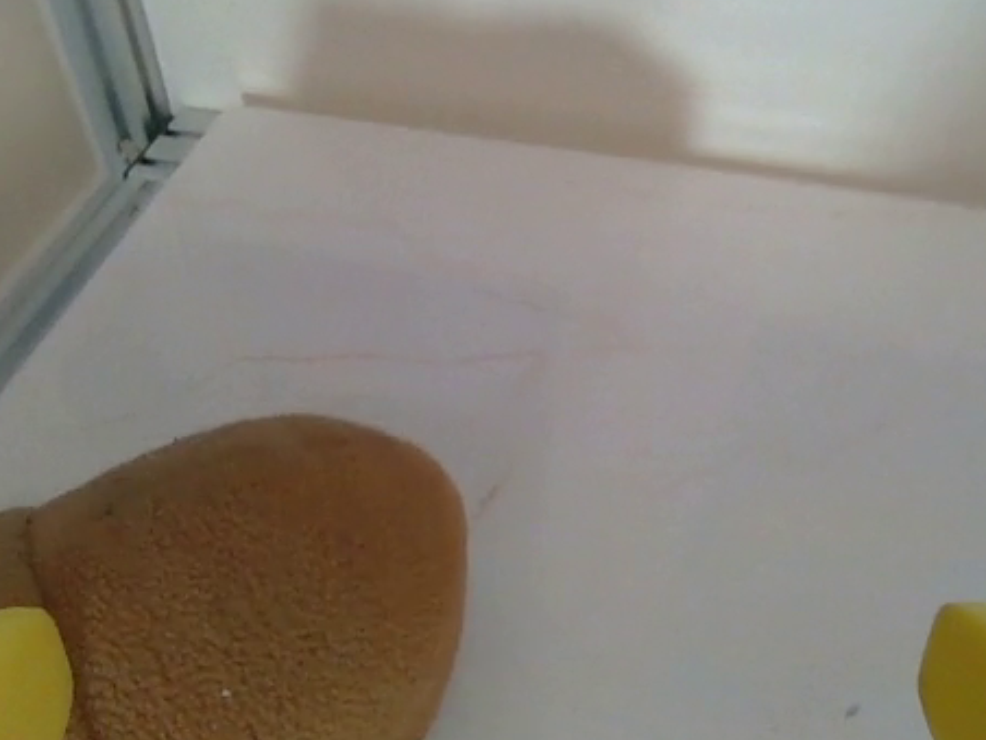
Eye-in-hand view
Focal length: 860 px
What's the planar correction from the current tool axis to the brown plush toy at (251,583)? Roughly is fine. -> Left by 5 centimetres, then down by 5 centimetres
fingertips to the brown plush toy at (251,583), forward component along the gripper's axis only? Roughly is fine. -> Approximately 7 centimetres
